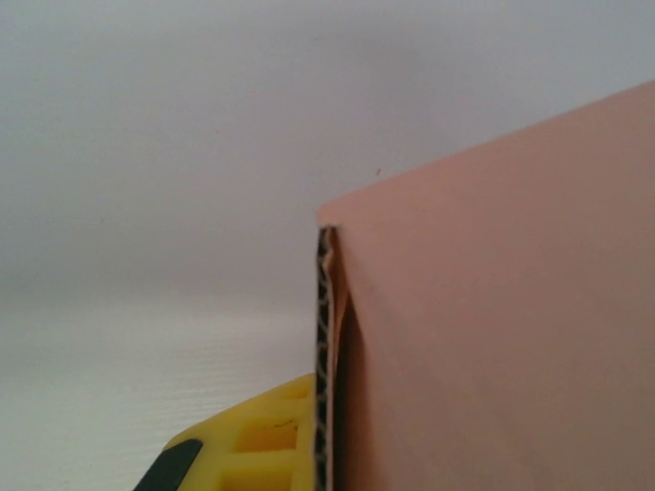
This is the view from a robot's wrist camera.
Looking at this photo, what's the depth of the spot at pixel (254, 107)? Roughly is fine.
Roughly 24 centimeters.

What is the distance between the camera and the spot at pixel (372, 19)? Roughly is fine.
Looks like 28 centimeters.

Distance of the spot at pixel (235, 38) from the lens? Roughly is fine.
24 centimeters from the camera.

What's the spatial distance between the spot at pixel (92, 114) and the spot at pixel (254, 107)? Roughly is fine.
Estimated: 9 centimeters.

Looking at this photo, what's the depth of the spot at pixel (72, 76)? Roughly is fine.
Its depth is about 21 centimeters.

closer one? the spot at pixel (248, 202) / the spot at pixel (129, 470)
The spot at pixel (129, 470) is closer.

What distance separates the spot at pixel (235, 38) from the spot at pixel (248, 202)? Roughly is fine.
About 10 centimeters.

